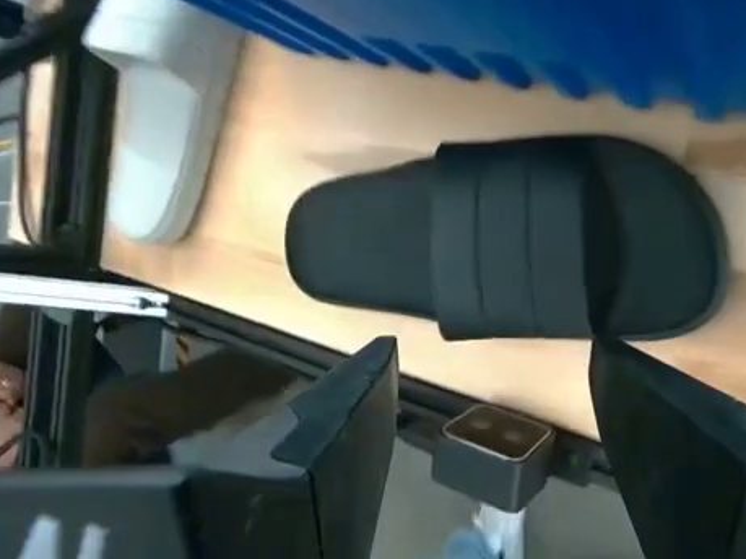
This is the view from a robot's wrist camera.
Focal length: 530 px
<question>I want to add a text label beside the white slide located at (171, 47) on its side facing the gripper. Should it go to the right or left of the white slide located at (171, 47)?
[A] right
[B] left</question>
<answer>[A]</answer>
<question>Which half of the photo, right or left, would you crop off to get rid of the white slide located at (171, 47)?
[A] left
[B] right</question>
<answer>[A]</answer>
